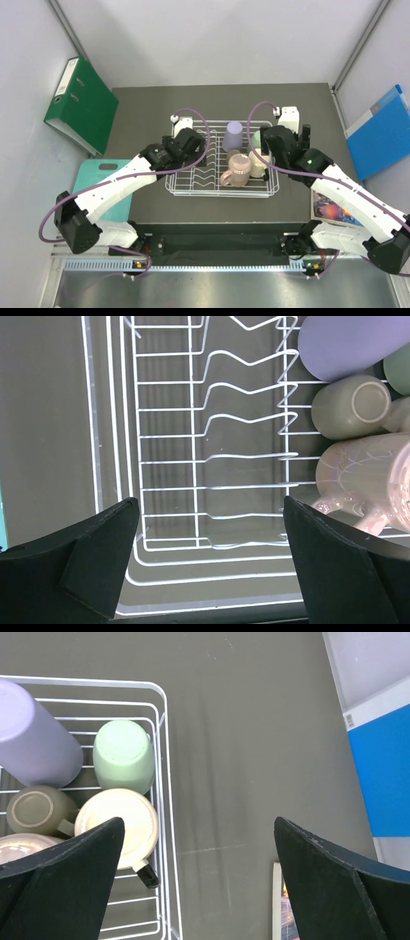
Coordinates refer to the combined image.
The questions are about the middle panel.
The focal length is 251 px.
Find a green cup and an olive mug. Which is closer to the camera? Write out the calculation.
Green cup: pixel (400, 367), depth ~ 27.6 cm
Olive mug: pixel (348, 408), depth ~ 23.8 cm
Depths: 23.8 < 27.6
Answer: olive mug
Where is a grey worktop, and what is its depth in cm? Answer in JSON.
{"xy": [45, 444], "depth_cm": 29.6}
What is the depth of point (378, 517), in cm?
19.9
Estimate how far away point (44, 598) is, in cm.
6.8
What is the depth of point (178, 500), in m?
0.31
